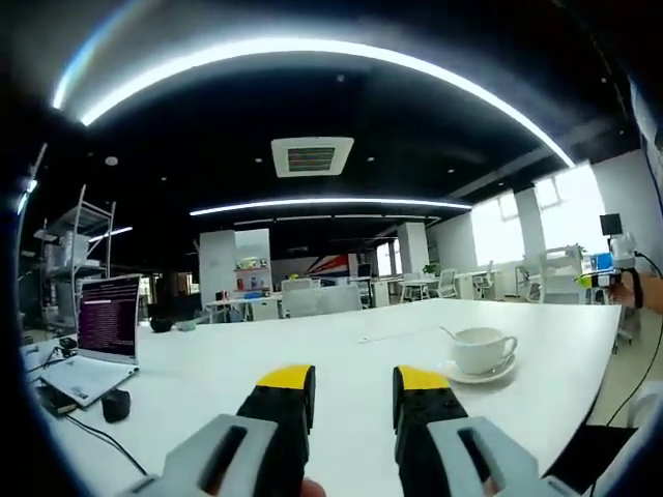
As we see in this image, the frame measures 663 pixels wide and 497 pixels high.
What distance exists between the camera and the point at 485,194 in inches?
174.07

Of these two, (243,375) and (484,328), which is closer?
(484,328)

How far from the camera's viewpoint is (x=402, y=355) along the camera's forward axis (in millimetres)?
478

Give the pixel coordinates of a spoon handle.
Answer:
(449, 332)

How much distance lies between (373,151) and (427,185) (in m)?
1.775

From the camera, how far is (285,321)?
41.40 inches

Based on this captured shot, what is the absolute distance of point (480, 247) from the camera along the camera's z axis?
5181 mm

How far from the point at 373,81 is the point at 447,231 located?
5.612 metres

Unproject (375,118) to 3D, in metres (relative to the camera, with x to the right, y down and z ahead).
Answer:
(0.318, -1.707, 2.050)

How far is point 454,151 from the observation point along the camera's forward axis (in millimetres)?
2751

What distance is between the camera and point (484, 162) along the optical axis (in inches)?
117.00

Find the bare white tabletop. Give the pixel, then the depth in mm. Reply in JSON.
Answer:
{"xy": [311, 352], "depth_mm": 564}

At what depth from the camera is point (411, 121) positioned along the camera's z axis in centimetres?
210.6

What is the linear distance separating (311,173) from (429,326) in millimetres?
2791

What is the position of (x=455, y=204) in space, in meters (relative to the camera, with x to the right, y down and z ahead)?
(2.695, -1.606, 4.846)

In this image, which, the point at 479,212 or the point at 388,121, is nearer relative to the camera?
the point at 388,121

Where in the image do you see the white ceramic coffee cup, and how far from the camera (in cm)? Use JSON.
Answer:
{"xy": [483, 349], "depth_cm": 27.6}

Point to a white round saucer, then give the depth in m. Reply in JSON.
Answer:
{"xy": [477, 372], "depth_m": 0.290}

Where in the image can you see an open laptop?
(95, 347)

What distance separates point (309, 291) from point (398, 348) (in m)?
0.896

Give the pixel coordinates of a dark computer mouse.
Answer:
(115, 405)

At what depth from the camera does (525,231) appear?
372.6 centimetres

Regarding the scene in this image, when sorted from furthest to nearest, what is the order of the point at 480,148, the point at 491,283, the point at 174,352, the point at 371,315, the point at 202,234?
the point at 202,234 > the point at 491,283 > the point at 480,148 > the point at 371,315 > the point at 174,352
